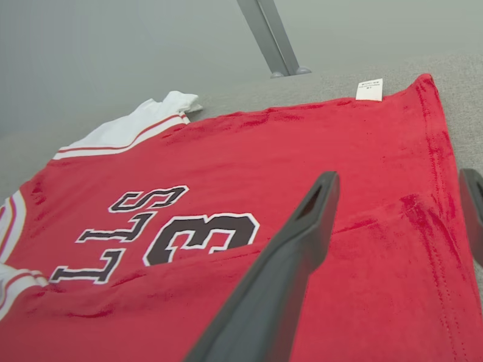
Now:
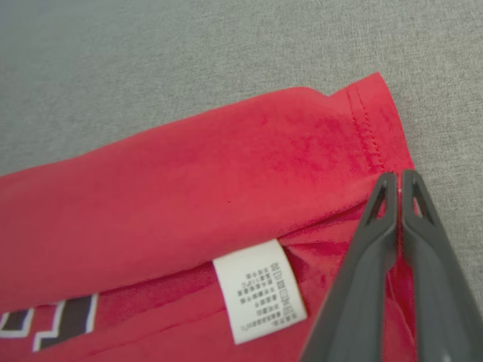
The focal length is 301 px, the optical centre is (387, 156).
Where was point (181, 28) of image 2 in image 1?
[318, 92]
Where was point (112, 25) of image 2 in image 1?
[274, 90]
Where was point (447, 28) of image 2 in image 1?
[470, 92]
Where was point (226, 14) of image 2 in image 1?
[344, 86]
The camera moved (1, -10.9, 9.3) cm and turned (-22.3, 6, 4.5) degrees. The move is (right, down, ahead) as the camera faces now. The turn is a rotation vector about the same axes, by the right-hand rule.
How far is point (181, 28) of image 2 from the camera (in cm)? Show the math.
Match in image 1: (318, 92)
Lens distortion: small
Corrected for the turn = (318, 92) rotated by (22.3, -6, -4.5) degrees = (256, -46)
Disparity in x = 256 − 181 = 75 px
Pixels from centre = 256 − 387 = -131 px
Depth = (focal length × move right − pixels from centre × move ahead) ÷ disparity = (301 × 1 − (-131) × 9.3) ÷ 75 = (301 − (-1218.3)) ÷ 75 = 1519.3 ÷ 75 = 20.3 cm
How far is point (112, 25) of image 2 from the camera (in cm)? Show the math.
Match in image 1: (274, 90)
Lens distortion: too large to triangulate
Depth by eye ≈ 20.9 cm
